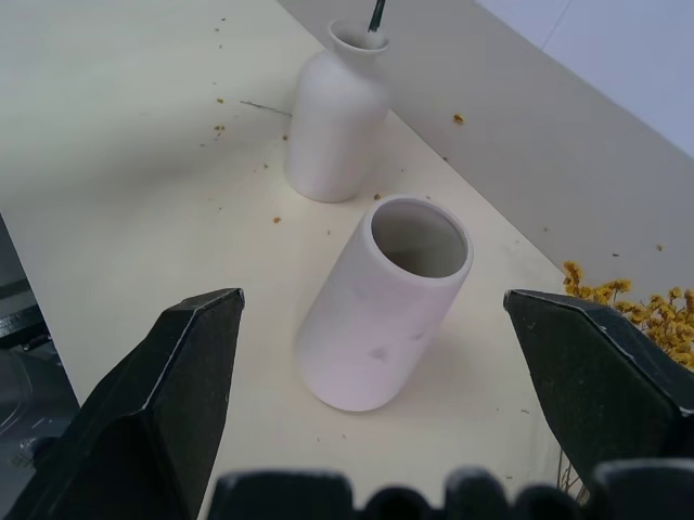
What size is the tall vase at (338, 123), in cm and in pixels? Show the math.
Real size: about 14.6 cm
Edges: (325, 200), (356, 21)
Size in the image = sqrt((356 - 325)^2 + (200 - 21)^2) = 182 px
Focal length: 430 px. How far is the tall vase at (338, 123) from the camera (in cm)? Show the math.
Distance = focal length * real size / size in the image = 430 * 14.6 / 182 = 34.5 cm
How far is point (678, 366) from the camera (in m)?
0.064
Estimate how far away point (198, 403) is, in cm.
7.3
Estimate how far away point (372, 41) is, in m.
0.316
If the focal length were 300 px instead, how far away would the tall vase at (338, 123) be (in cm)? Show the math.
Distance = focal length * real size / size in the image = 300 * 14.6 / 182 = 24.1 cm
